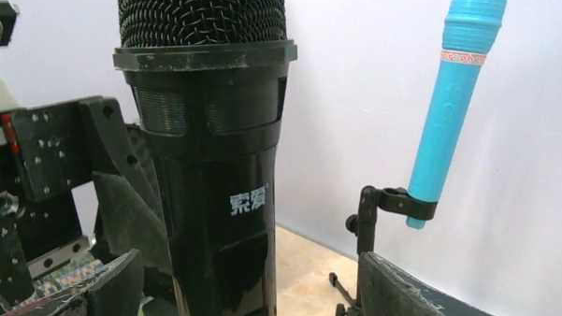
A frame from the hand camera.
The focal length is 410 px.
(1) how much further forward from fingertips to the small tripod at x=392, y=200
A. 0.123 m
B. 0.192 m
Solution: B
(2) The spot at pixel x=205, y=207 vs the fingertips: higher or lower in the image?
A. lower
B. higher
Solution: B
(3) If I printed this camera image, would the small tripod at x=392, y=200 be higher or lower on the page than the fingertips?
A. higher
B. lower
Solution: A
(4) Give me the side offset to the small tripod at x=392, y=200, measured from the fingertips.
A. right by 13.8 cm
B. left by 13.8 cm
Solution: A
